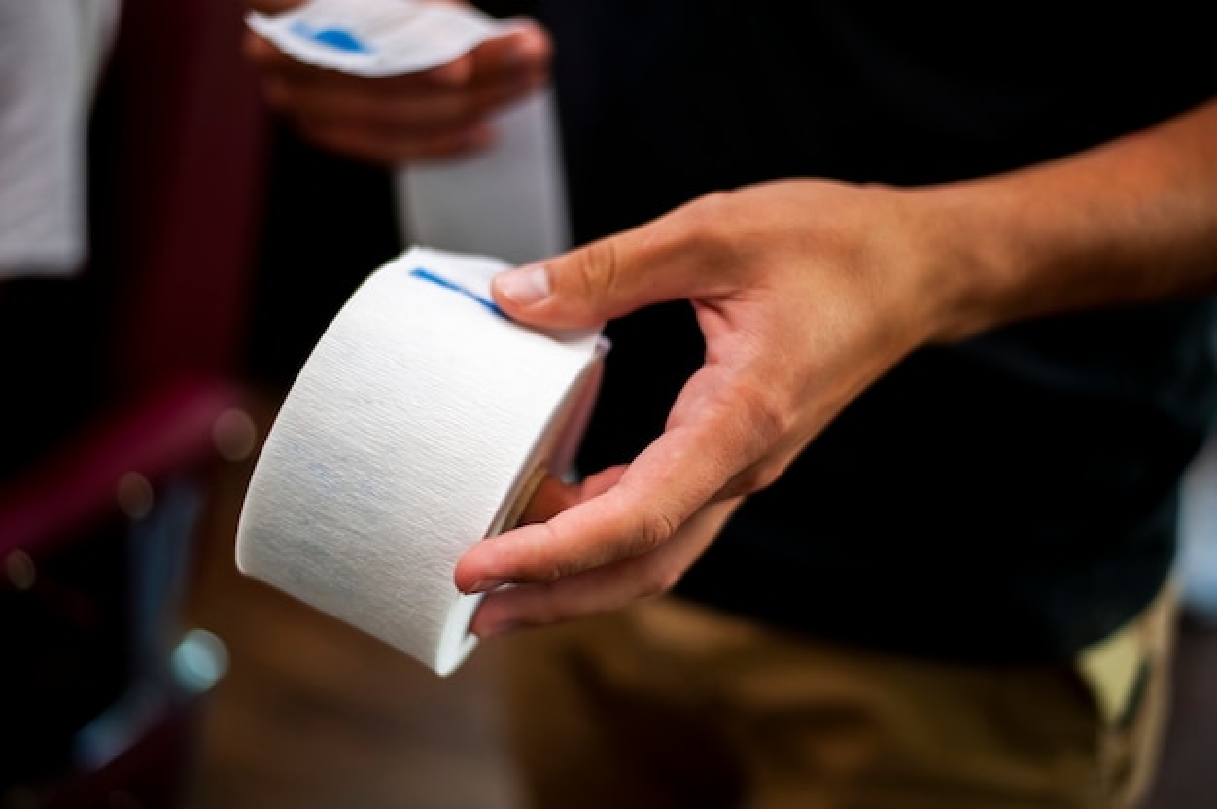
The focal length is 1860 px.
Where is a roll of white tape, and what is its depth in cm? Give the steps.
Location: (413, 450)
Opposite edges: (323, 609), (506, 263)
Size in the image = sqrt((506 - 323)^2 + (609 - 263)^2) = 391 px
Physical size: about 11.0 cm
Depth = focal length * physical size / size in the image = 1860 * 11.0 / 391 = 52.3 cm
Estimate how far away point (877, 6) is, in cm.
67.2
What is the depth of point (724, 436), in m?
0.513
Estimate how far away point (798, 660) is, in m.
0.759
